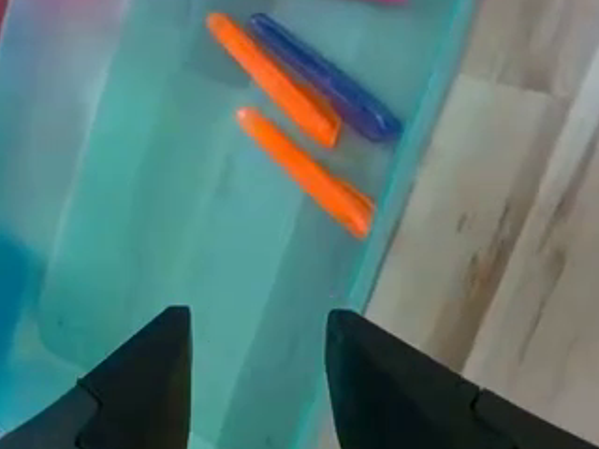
<question>Verify: TCP axis passes within 0.03 m of the teal bin at (171, 231).</question>
<answer>no</answer>
